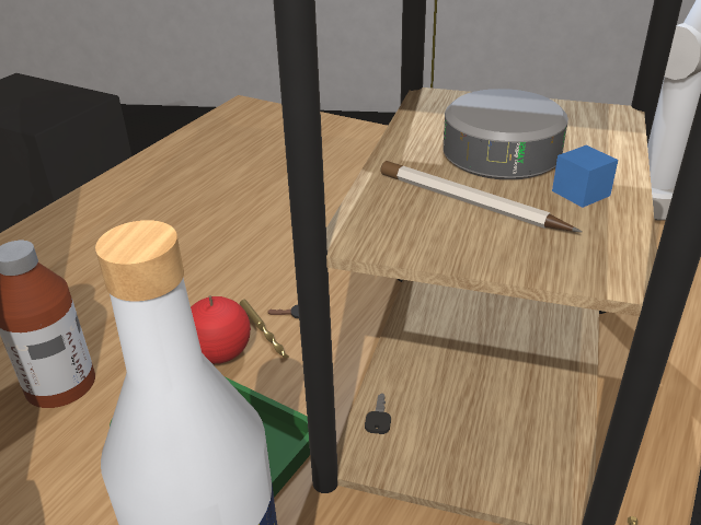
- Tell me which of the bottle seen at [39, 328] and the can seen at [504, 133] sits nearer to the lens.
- the can
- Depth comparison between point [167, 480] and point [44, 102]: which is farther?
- point [44, 102]
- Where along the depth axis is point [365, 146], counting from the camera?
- 101.1 cm
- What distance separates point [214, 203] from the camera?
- 88.6 cm
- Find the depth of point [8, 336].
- 56.4 cm
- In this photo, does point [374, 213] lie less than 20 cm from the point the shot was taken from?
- no
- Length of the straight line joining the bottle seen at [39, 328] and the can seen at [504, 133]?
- 38.5 cm
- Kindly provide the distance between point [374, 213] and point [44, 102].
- 204.4 cm
